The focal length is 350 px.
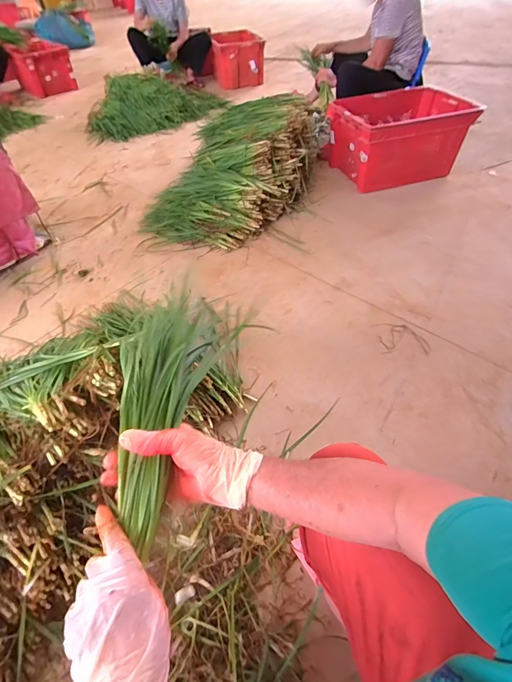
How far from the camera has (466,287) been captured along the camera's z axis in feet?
4.193

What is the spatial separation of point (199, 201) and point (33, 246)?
71.2 centimetres

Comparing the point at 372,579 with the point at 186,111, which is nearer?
the point at 372,579

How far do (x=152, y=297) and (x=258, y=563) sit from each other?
3.013ft

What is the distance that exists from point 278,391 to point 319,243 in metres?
0.757

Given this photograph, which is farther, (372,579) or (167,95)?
(167,95)

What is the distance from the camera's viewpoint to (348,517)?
35.7cm

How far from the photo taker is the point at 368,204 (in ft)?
5.344

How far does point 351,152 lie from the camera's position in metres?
1.716

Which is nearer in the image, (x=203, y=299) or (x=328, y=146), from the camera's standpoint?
(x=203, y=299)

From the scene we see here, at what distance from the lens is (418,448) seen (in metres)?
0.926

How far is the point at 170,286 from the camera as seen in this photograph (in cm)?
133.9

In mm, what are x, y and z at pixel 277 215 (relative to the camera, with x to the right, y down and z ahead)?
(99, -573, 1580)

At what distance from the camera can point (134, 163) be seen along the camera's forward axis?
203.3cm

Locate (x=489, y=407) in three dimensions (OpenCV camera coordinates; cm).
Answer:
(67.3, 19.3, 100.2)

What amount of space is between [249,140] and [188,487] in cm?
161.4

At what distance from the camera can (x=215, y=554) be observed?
29.37 inches

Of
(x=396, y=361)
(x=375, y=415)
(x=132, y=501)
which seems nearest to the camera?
(x=132, y=501)

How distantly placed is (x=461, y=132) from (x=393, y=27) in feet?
2.088

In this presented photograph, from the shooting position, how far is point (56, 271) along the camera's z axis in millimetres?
1403

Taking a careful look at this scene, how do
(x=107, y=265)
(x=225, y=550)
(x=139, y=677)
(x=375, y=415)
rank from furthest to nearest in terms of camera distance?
(x=107, y=265)
(x=375, y=415)
(x=225, y=550)
(x=139, y=677)

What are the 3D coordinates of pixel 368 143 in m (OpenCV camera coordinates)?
(0.503, -0.880, 1.540)

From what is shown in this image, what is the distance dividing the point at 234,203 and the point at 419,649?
1.476 m
